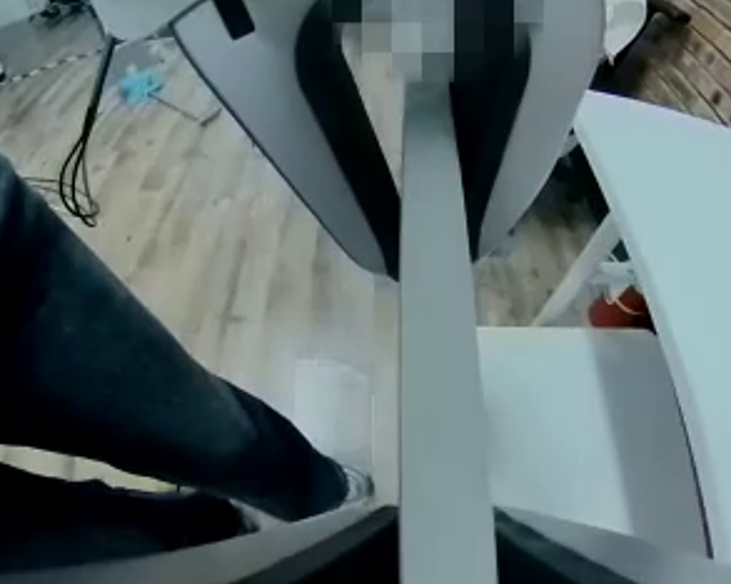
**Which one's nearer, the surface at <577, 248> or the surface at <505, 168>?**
The surface at <505, 168> sits closer.

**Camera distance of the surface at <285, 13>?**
The camera is 8.1 cm from the surface at <285, 13>.

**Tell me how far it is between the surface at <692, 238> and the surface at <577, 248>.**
That's roughly 102.8 cm.

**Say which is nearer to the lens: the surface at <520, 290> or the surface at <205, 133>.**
That would be the surface at <520, 290>.

